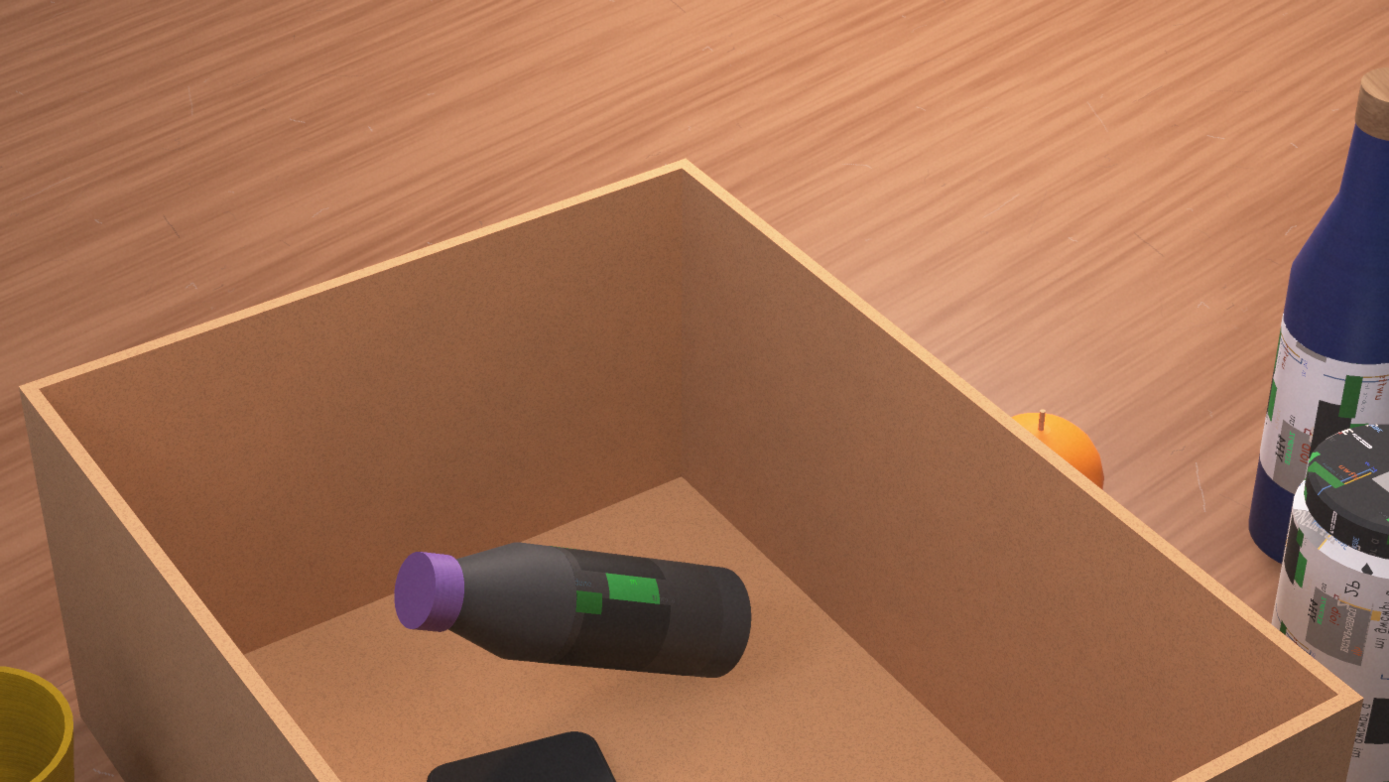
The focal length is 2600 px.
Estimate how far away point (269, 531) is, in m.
1.076
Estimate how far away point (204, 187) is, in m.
1.409
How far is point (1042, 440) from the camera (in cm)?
114.0
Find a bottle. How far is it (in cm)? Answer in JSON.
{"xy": [581, 607], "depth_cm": 102.0}
